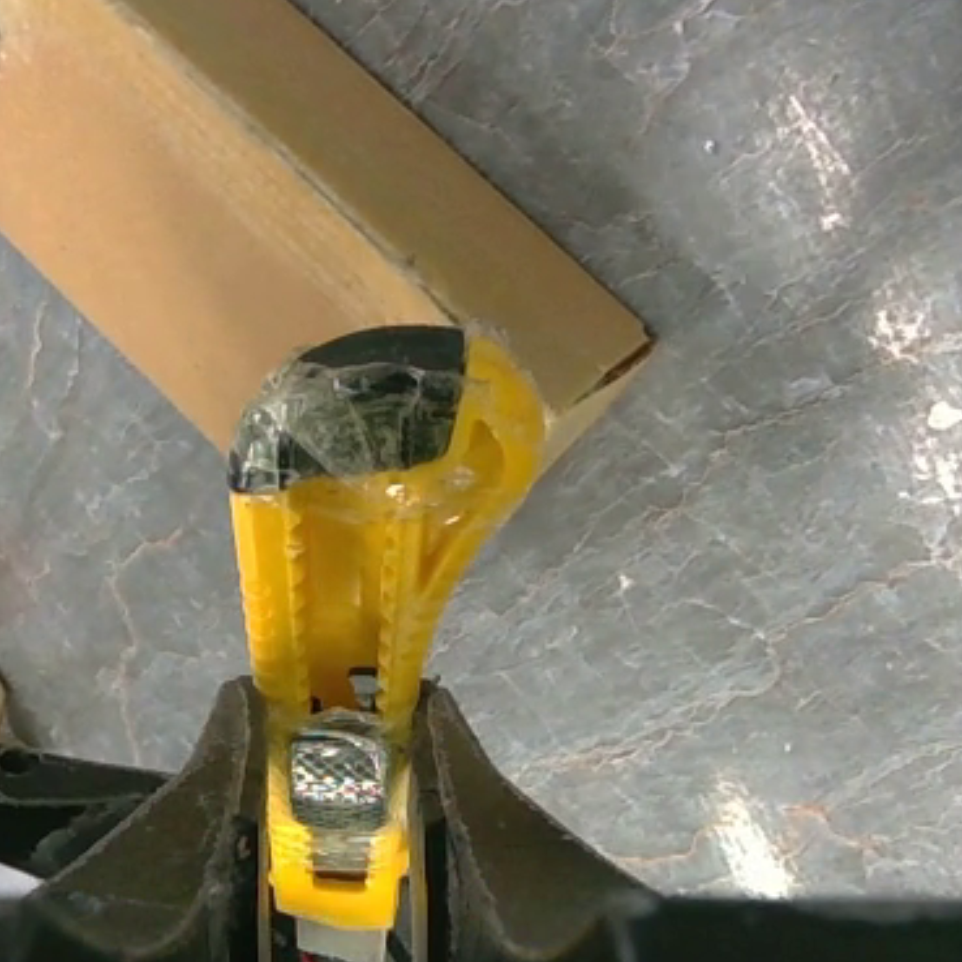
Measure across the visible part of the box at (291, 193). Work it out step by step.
Physical size ≈ 10.2 cm
Edges: (136, 364), (386, 91)
Apparent size = √((386 - 136)² + (364 - 91)²) = 370 px
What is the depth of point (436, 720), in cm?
12.8
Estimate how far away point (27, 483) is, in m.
0.484
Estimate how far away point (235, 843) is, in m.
0.092
